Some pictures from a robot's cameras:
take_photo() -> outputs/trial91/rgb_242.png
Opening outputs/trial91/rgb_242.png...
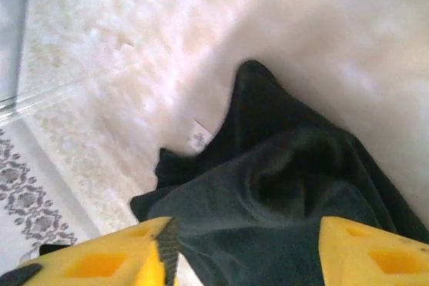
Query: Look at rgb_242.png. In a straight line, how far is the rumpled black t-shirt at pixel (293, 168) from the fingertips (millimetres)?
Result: 65
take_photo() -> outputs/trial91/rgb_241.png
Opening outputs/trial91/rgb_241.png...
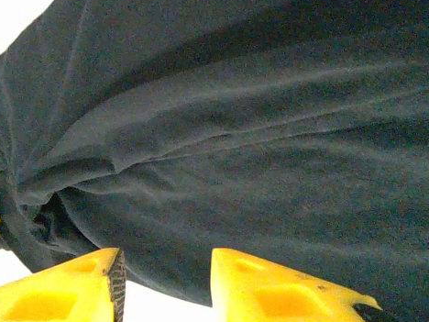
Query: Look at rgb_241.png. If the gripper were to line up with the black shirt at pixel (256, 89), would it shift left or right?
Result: right
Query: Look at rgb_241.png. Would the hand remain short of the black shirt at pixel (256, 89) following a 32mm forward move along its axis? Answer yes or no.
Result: Yes.
